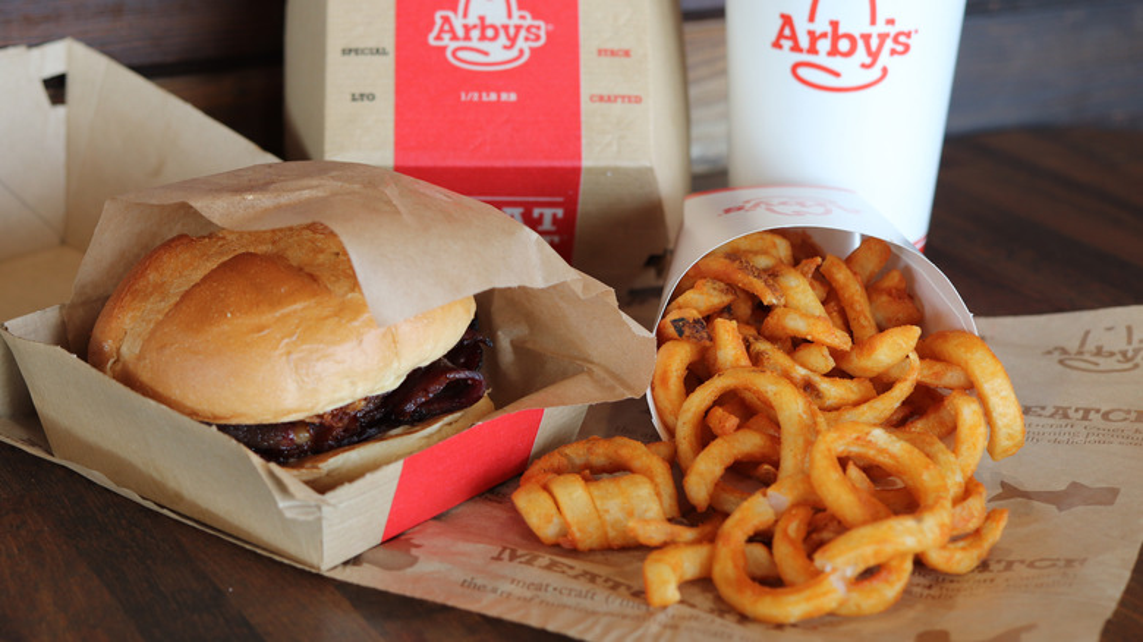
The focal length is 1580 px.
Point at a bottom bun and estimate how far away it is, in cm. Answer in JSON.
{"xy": [383, 449], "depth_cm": 42.4}
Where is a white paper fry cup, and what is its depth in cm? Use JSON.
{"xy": [825, 229], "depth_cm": 52.3}
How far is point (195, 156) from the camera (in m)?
0.54
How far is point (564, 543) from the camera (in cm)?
41.8
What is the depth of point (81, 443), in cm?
43.7
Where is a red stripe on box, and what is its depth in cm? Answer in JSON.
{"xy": [462, 468], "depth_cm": 43.4}
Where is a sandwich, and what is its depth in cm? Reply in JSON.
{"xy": [290, 352], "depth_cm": 41.1}
